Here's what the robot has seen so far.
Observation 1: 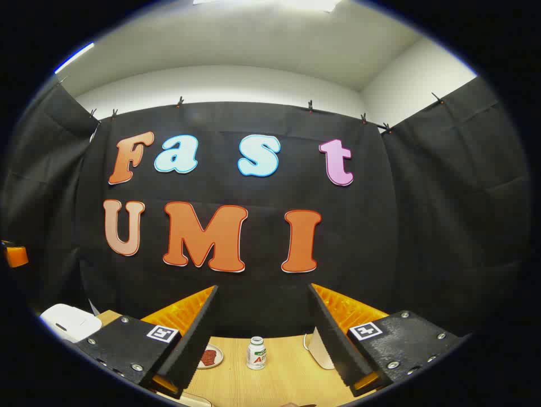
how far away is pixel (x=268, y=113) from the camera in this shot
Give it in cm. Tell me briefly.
About 91.5 cm.
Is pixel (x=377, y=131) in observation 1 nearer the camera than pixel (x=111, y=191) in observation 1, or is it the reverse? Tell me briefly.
The closer one is pixel (x=111, y=191) in observation 1.
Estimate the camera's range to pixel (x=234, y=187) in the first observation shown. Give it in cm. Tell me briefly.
Approximately 79.2 cm.
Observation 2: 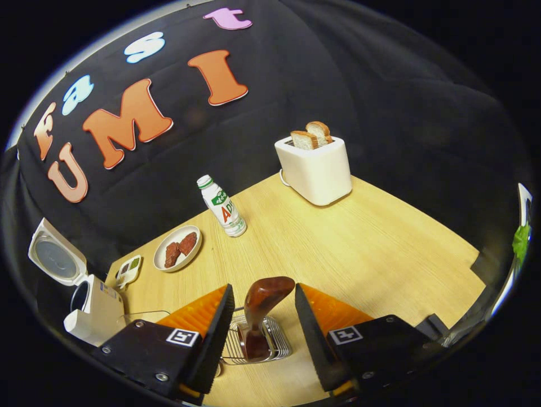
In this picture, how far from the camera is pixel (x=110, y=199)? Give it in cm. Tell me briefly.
It's about 59.8 cm away.
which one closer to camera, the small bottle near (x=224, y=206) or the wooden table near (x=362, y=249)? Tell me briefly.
The wooden table is nearer.
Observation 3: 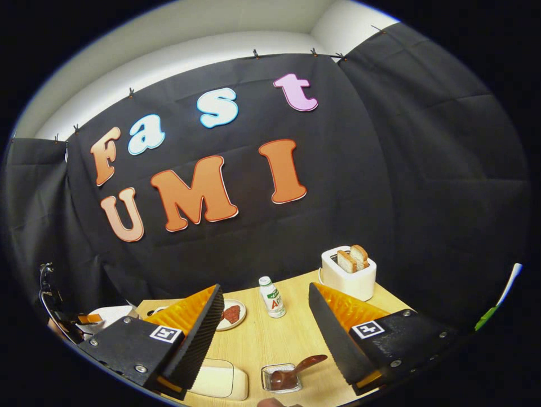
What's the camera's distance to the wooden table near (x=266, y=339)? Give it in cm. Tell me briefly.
Close to 42.0 cm.
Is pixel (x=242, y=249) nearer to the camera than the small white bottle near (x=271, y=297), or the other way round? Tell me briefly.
It's the small white bottle near (x=271, y=297).
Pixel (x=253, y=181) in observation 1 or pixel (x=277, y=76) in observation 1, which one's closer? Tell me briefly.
Pixel (x=253, y=181) in observation 1 is closer to the camera.
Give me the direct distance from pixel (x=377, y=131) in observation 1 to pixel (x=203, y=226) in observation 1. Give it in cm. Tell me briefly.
Around 130.5 cm, point to point.
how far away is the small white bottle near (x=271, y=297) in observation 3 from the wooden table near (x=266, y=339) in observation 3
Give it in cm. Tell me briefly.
Straight line: 17.0 cm.
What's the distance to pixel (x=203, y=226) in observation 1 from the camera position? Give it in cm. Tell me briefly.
Its depth is about 73.4 cm.
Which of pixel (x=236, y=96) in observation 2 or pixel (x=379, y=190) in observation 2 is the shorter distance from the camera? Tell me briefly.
pixel (x=379, y=190) in observation 2
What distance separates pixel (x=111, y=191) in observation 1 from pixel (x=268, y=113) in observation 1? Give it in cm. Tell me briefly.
Best guess: 101.4 cm.
